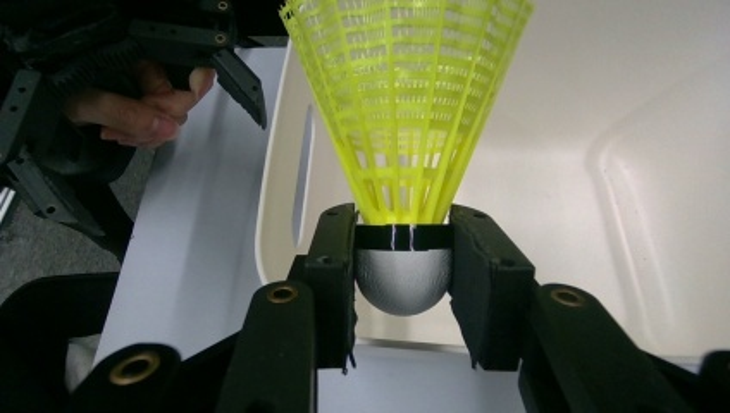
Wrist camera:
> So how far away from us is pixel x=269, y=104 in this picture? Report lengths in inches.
13.4
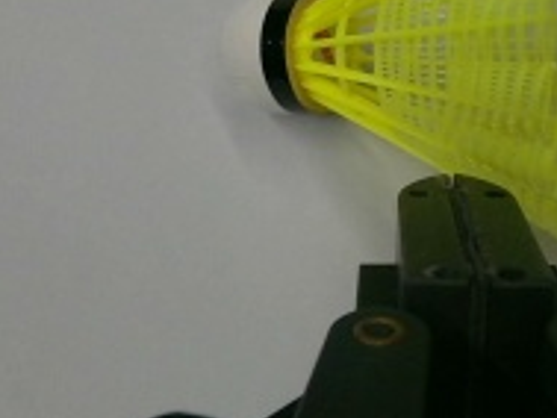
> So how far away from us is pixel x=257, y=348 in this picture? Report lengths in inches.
5.3
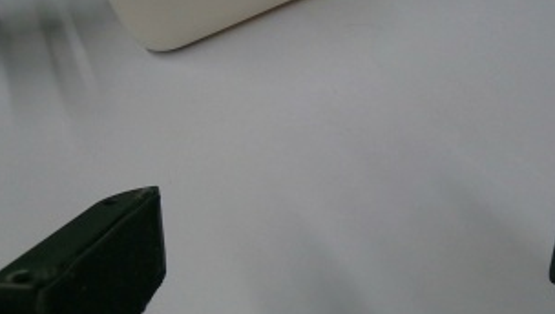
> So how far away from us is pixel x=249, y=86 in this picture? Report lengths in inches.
11.8
